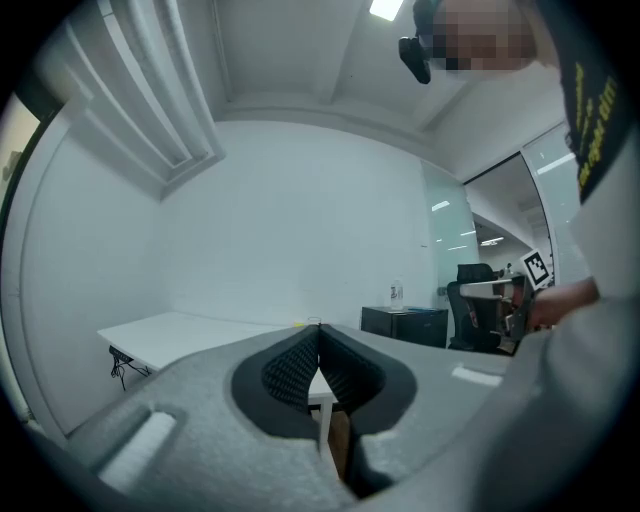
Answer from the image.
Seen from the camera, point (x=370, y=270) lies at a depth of 112.4 cm.
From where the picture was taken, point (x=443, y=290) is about 118.0 cm away.
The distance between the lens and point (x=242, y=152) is 107.1 cm.
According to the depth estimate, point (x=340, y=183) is 118.4 cm from the camera.
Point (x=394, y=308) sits 87.5 cm from the camera.
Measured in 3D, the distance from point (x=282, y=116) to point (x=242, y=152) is 69.3 cm.
